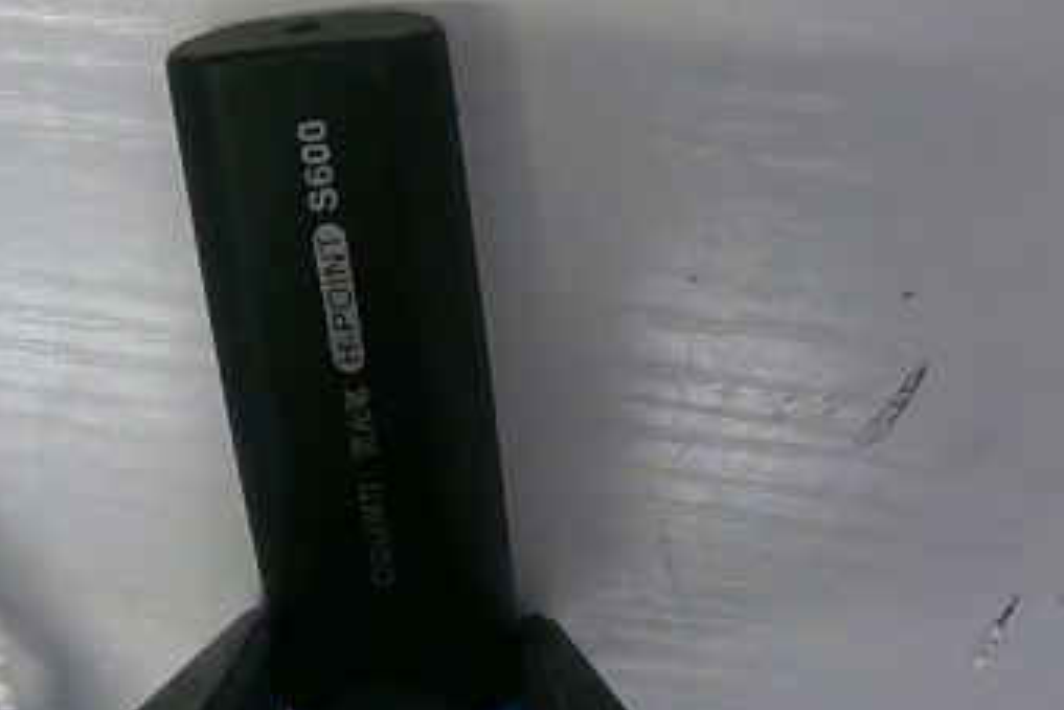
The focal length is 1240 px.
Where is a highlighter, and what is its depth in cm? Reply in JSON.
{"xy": [318, 139], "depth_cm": 10.3}
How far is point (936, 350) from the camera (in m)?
0.127
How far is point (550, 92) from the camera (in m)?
0.112
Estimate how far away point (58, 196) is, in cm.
11.8
